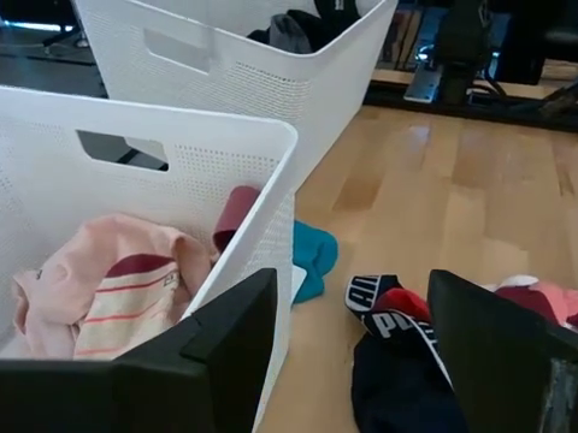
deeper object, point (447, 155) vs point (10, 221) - point (447, 155)
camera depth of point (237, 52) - 363 millimetres
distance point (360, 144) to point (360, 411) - 421 millimetres
